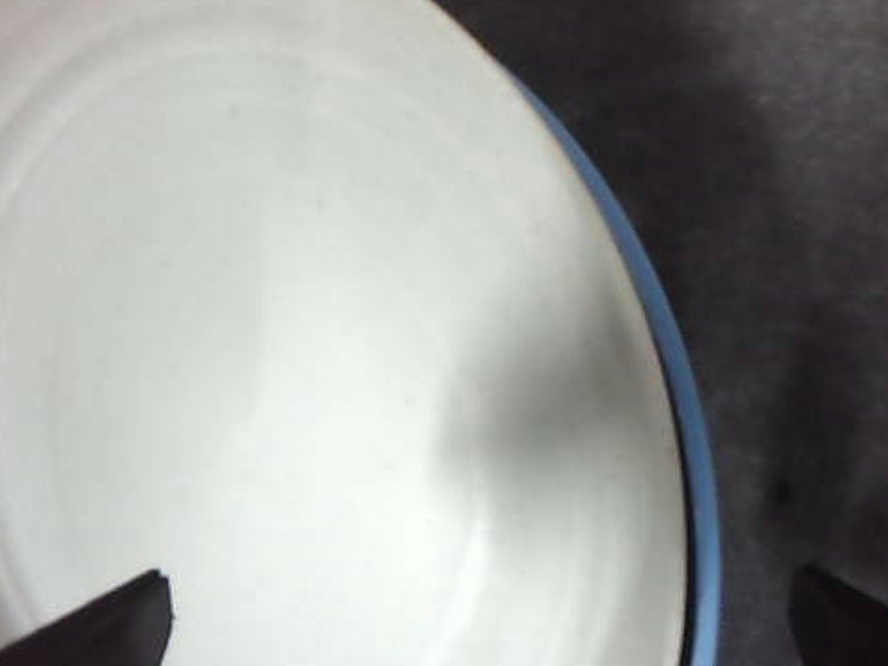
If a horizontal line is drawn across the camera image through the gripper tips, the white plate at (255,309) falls above it.
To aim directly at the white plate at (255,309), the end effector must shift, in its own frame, up.
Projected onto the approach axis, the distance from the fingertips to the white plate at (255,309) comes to 6.9cm.
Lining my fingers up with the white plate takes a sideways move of 4.9cm left.
